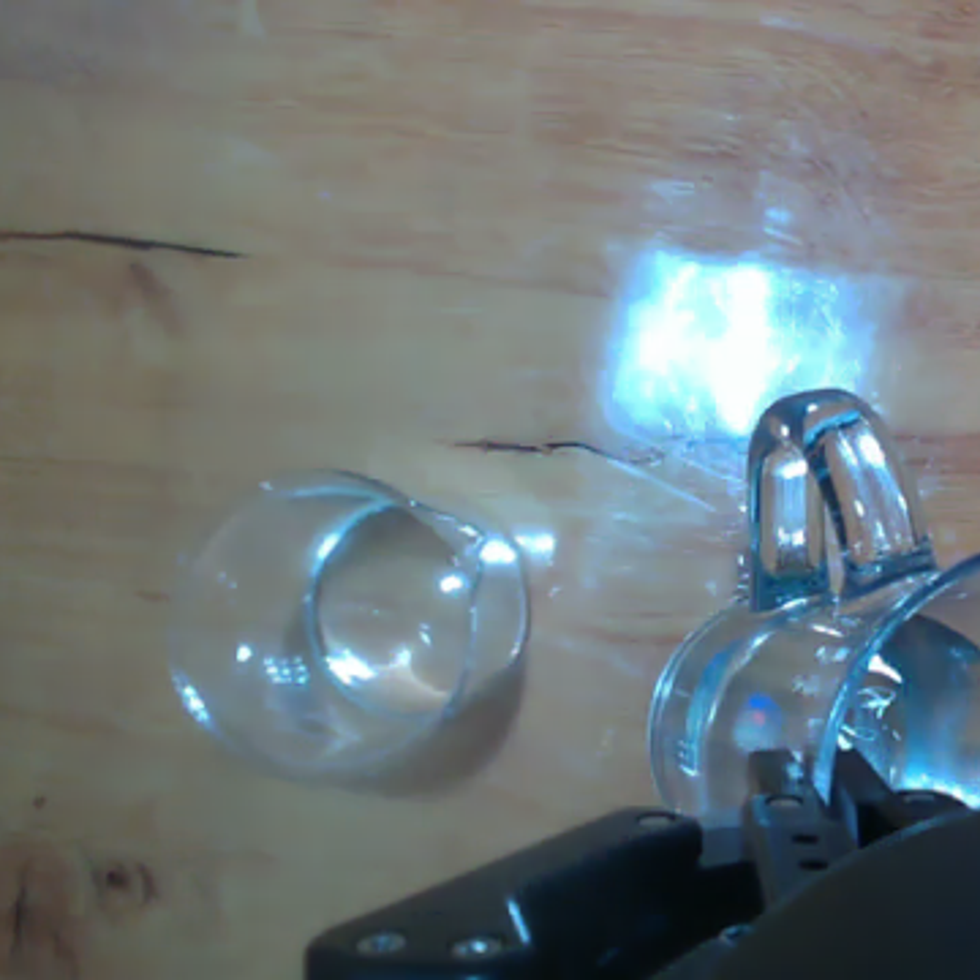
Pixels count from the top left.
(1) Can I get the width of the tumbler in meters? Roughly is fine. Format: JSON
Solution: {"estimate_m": 0.13}
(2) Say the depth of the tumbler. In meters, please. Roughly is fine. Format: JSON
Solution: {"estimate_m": 0.45}
